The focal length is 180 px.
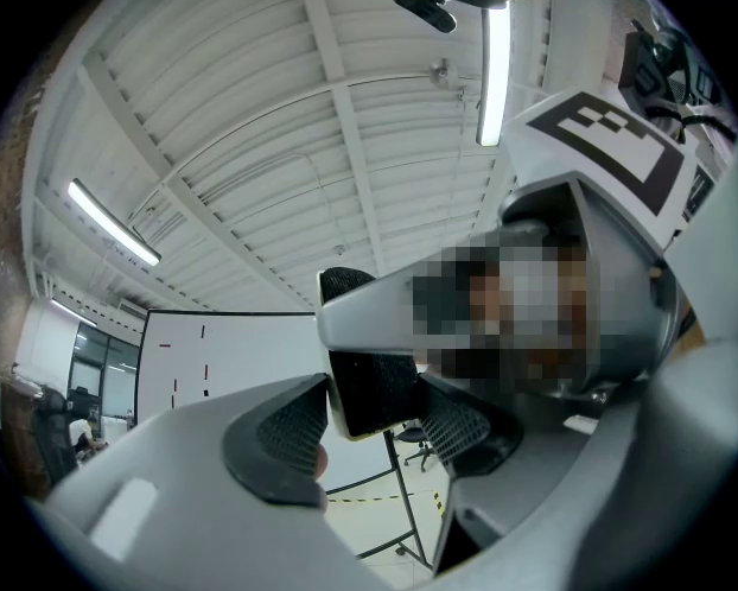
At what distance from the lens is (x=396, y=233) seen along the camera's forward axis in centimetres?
230.1

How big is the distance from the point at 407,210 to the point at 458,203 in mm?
707

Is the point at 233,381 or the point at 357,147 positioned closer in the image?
the point at 233,381

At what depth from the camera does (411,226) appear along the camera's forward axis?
2.228 metres

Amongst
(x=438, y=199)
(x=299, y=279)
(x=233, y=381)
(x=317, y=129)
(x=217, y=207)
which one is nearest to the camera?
(x=233, y=381)

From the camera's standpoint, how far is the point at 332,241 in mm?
2203

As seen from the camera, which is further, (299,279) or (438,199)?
(299,279)

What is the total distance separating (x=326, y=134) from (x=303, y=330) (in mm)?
1483

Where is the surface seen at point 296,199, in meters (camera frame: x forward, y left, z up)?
(1.576, 0.728, 0.945)

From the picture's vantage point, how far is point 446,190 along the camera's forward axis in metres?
1.801

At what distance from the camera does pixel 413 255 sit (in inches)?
110.87

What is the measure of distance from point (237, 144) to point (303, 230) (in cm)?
111.0

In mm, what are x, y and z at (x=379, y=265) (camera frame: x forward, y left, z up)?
(2610, -149, 448)

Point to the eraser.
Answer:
(374, 392)

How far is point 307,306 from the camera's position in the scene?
11.266 ft

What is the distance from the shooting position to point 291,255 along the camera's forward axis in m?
2.243

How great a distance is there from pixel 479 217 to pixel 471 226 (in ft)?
0.633

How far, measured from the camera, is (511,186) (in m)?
1.800
